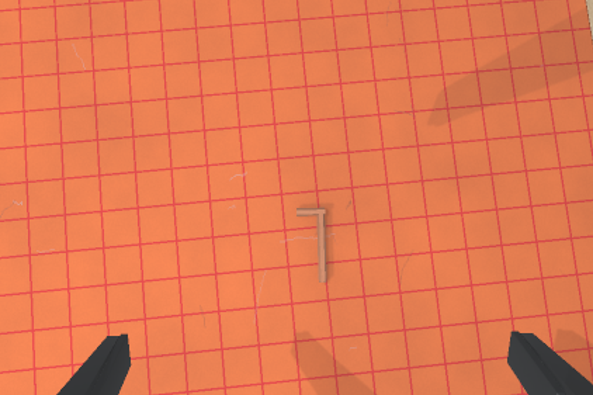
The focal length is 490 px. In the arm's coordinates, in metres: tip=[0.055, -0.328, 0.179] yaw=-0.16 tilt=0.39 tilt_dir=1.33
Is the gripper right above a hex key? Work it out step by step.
Hex key: at (321, 238)
Going straight down, the gripper lands at: (298, 294)
Offset right in the picture ≈ 0.010 m
Offset up in the picture ≈ 0.025 m
Picture right, in the arm's axes = (cos(yaw), sin(yaw)) = (cos(-0.16), sin(-0.16)) = (0.987, -0.159)
Picture up, in the arm's axes = (-sin(yaw), cos(yaw)) = (0.159, 0.987)
Move = offset right · picture right + offset up · picture up = 0.010 · (0.987, -0.159) + 0.025 · (0.159, 0.987) = (0.014, 0.023) m
Target = tip + move = (0.055, -0.328) + (0.014, 0.023) = (0.069, -0.305) m
Distance to move = √(0.014² + 0.023²) = 0.027 m
Lined up (within 0.02 m)? 0.027 ≥ 0.02, so no
